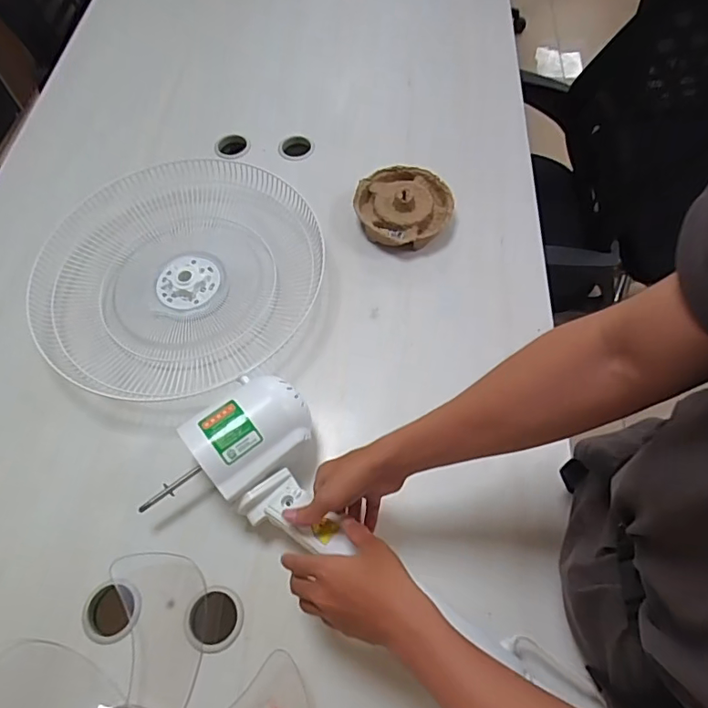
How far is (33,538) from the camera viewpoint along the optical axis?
2.088ft

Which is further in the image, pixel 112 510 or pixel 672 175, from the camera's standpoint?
pixel 672 175

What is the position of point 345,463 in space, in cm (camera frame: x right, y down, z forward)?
(-0.9, 11.2, 52.3)

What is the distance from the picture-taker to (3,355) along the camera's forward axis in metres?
0.781

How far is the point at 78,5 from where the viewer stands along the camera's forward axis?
1.331 metres

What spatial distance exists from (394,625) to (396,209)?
622 millimetres

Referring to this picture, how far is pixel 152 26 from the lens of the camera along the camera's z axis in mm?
1426

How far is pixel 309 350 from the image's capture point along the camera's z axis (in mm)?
747

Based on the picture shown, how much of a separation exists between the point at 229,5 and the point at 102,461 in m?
1.284

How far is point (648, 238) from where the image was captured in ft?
4.142

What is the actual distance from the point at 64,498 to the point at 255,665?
32.4 centimetres

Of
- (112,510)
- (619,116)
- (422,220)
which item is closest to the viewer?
(112,510)

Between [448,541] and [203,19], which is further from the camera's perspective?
[203,19]

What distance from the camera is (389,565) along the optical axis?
47.3cm

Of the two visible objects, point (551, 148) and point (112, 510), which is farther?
point (551, 148)

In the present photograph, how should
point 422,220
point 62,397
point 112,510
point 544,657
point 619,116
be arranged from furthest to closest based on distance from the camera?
point 619,116, point 422,220, point 62,397, point 112,510, point 544,657

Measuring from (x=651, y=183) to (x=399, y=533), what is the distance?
1.107 metres

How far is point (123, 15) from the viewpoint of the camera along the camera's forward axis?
1388mm

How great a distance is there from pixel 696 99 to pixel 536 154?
1.149 ft

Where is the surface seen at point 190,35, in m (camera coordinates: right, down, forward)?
(-0.462, -0.899, 1.444)

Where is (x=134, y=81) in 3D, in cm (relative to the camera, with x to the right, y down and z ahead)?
(-66.1, -82.1, 154.4)

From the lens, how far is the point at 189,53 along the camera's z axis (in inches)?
58.79

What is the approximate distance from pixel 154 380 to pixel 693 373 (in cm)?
64.3
